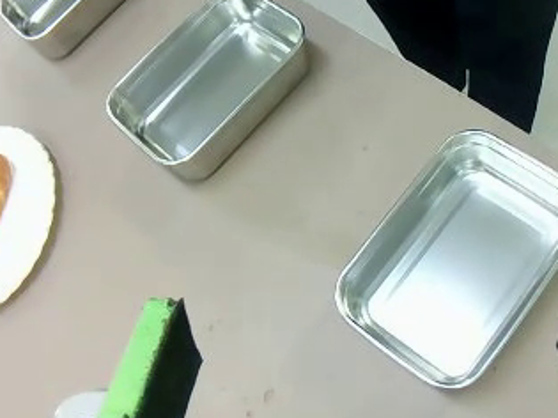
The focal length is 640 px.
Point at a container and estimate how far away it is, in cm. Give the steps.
Position in the image: (456, 264)
Edges: (390, 353), (534, 160)
Size in pixels = sqrt((534 - 390)^2 + (353 - 160)^2) = 241 px
True size ≈ 18.4 cm
Distance from the camera = focal length * true size / size in pixels = 640 * 18.4 / 241 = 48.9 cm
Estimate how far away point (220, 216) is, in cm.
56.3
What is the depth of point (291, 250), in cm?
53.8
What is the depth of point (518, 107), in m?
1.190
